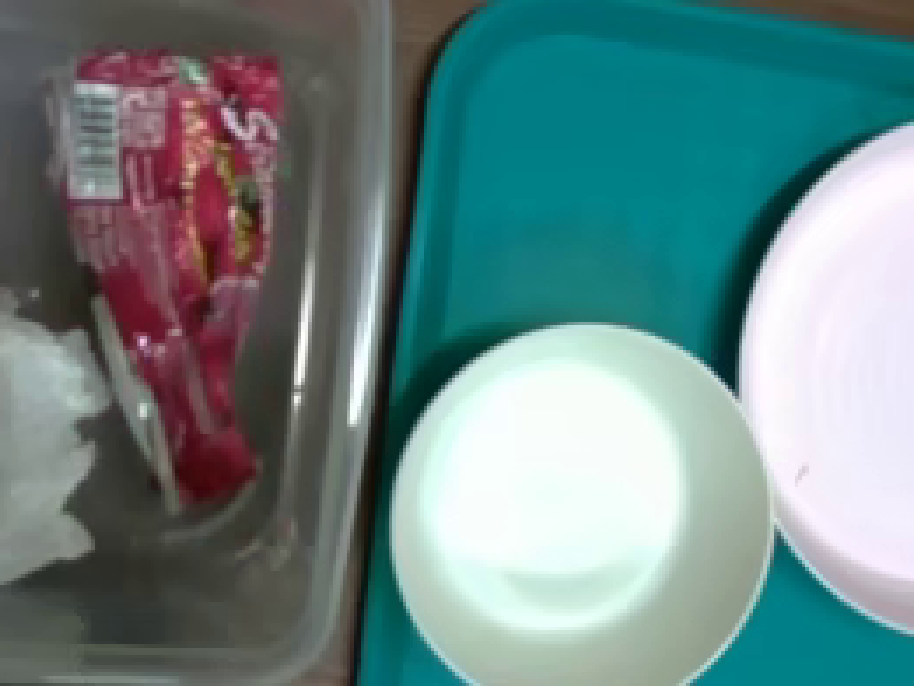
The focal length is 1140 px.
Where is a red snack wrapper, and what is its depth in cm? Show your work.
Pixel: (183, 236)
Edge pixels: (168, 54), (168, 495)
Span in the image = 495 - 54 = 441 px
Physical span: about 13.0 cm
Depth = focal length * physical span / span in the image = 1140 * 13.0 / 441 = 33.6 cm
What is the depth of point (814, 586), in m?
0.413
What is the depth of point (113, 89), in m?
0.331
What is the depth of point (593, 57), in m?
0.392
